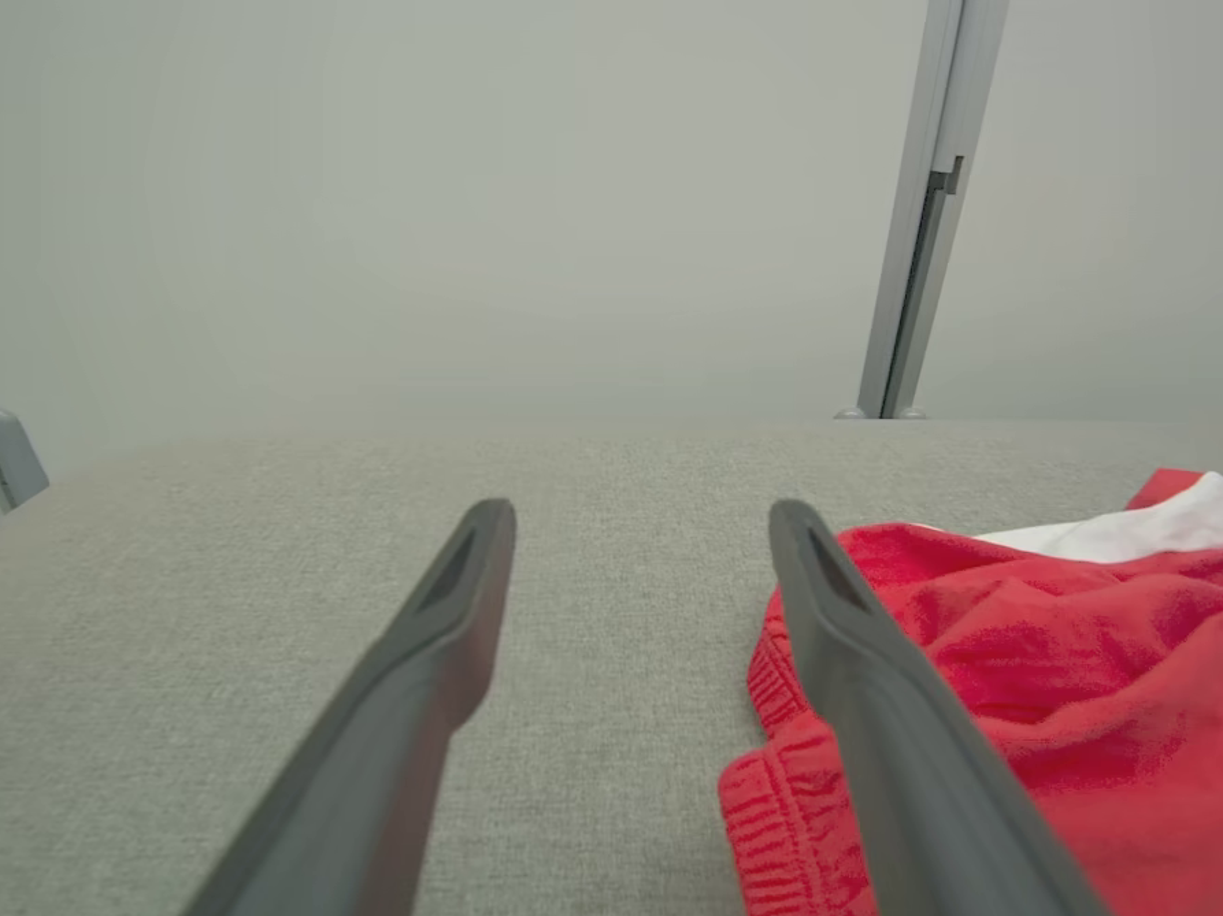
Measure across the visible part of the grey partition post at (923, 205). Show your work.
True size ≈ 6.7 cm
Edge pixels: (894, 200), (959, 212)
Size in pixels = √((959 − 894)² + (212 − 200)²) = 66 px
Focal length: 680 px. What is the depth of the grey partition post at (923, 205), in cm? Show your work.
Depth = focal length × true size / size in pixels = 680 × 6.7 / 66 = 69.0 cm
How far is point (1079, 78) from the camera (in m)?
0.60
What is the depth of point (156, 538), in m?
0.33
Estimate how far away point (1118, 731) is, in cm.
15.4
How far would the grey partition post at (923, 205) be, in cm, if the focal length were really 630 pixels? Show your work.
Depth = focal length × true size / size in pixels = 630 × 6.7 / 66 = 64.0 cm
